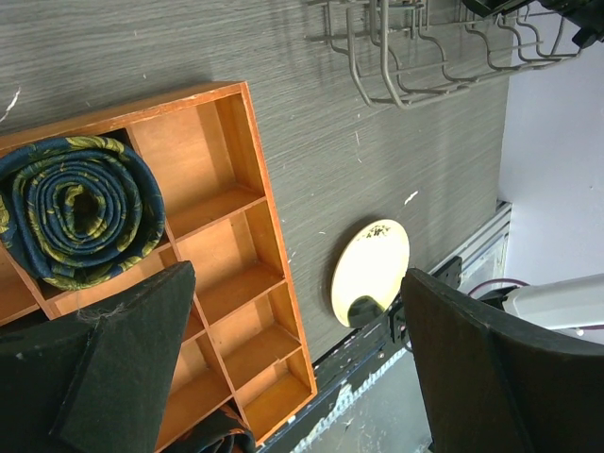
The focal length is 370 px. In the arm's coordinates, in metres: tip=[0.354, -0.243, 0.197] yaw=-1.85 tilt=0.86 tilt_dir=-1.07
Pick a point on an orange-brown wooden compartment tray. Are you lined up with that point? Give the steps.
Orange-brown wooden compartment tray: pixel (243, 358)
Where the gripper would land if it went straight down: (146, 191)
Error right in the picture ≈ 0.072 m
Error up in the picture ≈ -0.178 m
Picture right, in the arm's axes = (cos(yaw), sin(yaw)) = (cos(-1.85), sin(-1.85)) = (-0.276, -0.961)
Picture up, in the arm's axes = (-sin(yaw), cos(yaw)) = (0.961, -0.276)
Move = error right × picture right + error up × picture up = 0.072 × (-0.276, -0.961) + (-0.178) × (0.961, -0.276) = (-0.191, -0.020) m
Target = tip + move = (0.354, -0.243) + (-0.191, -0.020) = (0.163, -0.263) m
Length of the move = √((-0.191)² + (-0.020)²) = 0.192 m
Lined up (within 0.02 m)? 0.192 ≥ 0.02, so no
